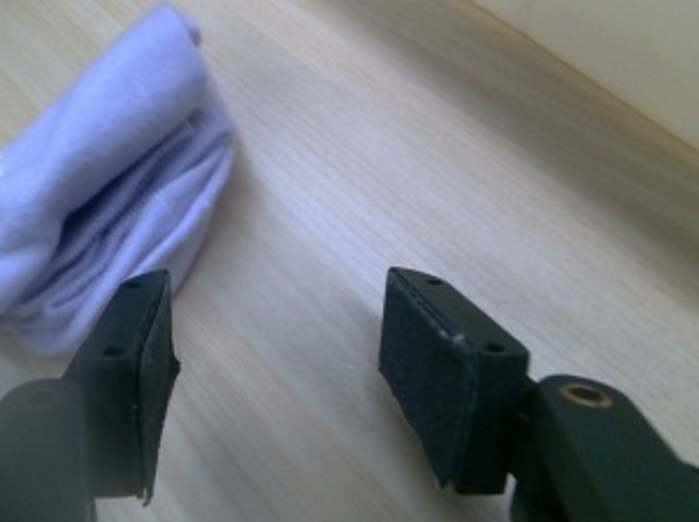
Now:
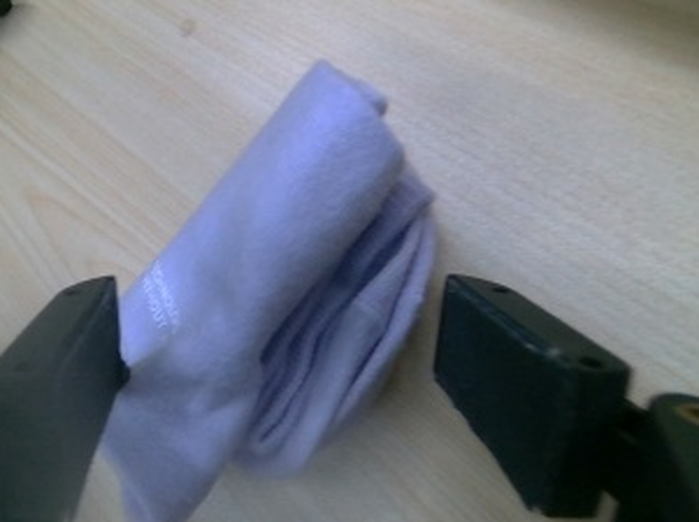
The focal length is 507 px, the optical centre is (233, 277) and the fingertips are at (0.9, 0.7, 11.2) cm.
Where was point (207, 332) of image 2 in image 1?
[16, 177]
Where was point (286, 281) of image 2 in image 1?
[89, 145]
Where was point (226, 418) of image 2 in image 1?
[15, 263]
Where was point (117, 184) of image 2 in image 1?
out of view
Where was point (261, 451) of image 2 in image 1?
[51, 316]
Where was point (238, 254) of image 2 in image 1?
[56, 122]
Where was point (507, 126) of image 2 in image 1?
[310, 108]
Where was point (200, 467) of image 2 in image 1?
out of view
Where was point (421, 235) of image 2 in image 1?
[220, 158]
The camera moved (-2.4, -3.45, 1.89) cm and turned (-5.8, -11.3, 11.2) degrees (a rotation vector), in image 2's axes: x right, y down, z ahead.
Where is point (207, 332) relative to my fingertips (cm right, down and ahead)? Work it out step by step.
Match in image 1: (16, 177)
Lens distortion: small
Without the rotation = (16, 177) rotated by (5.8, 11.3, -11.2) degrees = (104, 164)
Disparity in y = 164 − 332 = -168 px
Pixels from centre = 164 − 277 = -113 px
Depth = (focal length × move down − pixels from centre × move ahead) / disparity = (507 × (-3.45) − (-113) × 1.89) / (-168) = (-1749.15 − (-213.57)) / (-168) = -1535.58 / (-168) = 9.1 cm
Right of the camera = (x − centre x) × depth / focal length = (207 − 233) × 9.1 / 507 = -0.5 cm
Down from the camera = (y − centre y) × depth / focal length = (332 − 277) × 9.1 / 507 = 1.0 cm
Offset = (right, down, depth) − fingertips = (-0.5, 1.0, 9.1) − (0.9, 0.7, 11.2) = (-1.4, 0.3, -2.1) cm
Would closing now pinch that exact spot? yes
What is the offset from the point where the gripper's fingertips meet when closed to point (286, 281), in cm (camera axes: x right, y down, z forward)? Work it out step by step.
Match in image 1: (89, 145)
Lens distortion: small
Without the rotation = (89, 145) rotated by (5.8, 11.3, -11.2) degrees = (162, 116)
Disparity in y = 116 − 281 = -165 px
Pixels from centre = 116 − 277 = -161 px
Depth = (focal length × move down − pixels from centre × move ahead) / disparity = (507 × (-3.45) − (-161) × 1.89) / (-165) = (-1749.15 − (-304.29)) / (-165) = -1444.86 / (-165) = 8.8 cm
Right of the camera = (x − centre x) × depth / focal length = (286 − 233) × 8.8 / 507 = 0.9 cm
Down from the camera = (y − centre y) × depth / focal length = (281 − 277) × 8.8 / 507 = 0.1 cm
Offset = (right, down, depth) − fingertips = (0.9, 0.1, 8.8) − (0.9, 0.7, 11.2) = (0.0, -0.6, -2.4) cm
Would closing now pinch that exact spot? maybe
